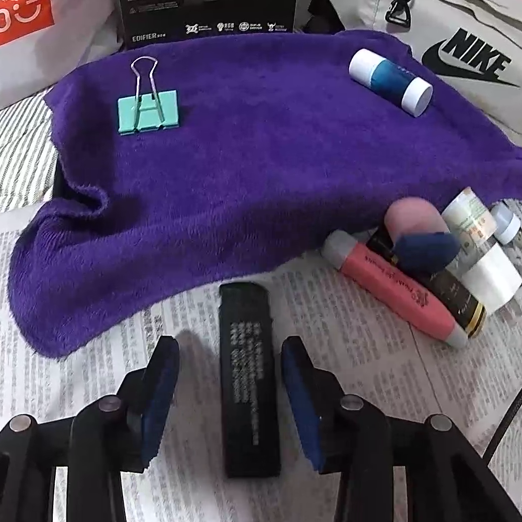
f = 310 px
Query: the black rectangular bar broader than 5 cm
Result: no
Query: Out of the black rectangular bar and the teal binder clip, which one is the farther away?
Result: the teal binder clip
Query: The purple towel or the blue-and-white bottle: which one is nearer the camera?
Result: the purple towel
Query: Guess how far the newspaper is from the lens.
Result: roughly 8.7 cm
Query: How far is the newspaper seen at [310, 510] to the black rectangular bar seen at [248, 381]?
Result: roughly 6.0 cm
